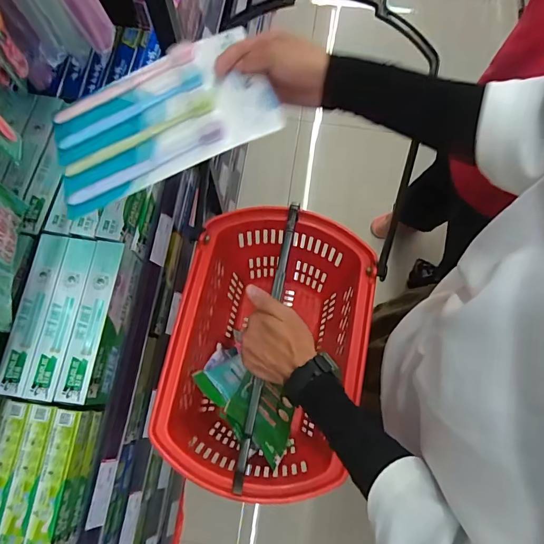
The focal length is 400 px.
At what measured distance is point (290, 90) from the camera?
43.2cm

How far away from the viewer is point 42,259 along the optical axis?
1.963ft

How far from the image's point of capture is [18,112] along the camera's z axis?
65.8 cm

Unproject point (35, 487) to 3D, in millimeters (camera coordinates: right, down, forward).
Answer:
(-310, 282, 529)

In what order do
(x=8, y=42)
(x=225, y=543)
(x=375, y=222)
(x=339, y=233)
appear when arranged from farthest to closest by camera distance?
1. (x=375, y=222)
2. (x=225, y=543)
3. (x=339, y=233)
4. (x=8, y=42)

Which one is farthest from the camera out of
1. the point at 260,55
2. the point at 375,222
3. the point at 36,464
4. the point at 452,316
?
the point at 375,222

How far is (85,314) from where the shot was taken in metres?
0.578

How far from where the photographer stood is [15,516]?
0.515m

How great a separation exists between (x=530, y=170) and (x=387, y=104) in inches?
6.14

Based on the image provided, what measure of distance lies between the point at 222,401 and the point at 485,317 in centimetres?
50.3

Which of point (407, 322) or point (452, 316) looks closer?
point (452, 316)

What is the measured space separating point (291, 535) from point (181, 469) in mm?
906

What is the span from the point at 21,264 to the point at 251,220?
37.0 centimetres

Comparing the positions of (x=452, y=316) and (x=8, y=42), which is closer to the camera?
(x=452, y=316)

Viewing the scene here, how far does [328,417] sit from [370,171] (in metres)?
1.198

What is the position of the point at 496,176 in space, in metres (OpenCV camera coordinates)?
(0.234, -0.100, 0.420)

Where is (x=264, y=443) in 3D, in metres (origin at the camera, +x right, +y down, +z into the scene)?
(-0.012, 0.288, 0.678)

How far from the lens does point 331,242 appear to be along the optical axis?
75.2 cm

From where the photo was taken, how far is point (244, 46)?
1.437ft

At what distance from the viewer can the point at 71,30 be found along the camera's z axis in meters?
0.528

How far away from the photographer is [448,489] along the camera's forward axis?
0.347 meters

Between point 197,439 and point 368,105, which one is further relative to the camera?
point 197,439

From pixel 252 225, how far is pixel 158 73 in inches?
13.09
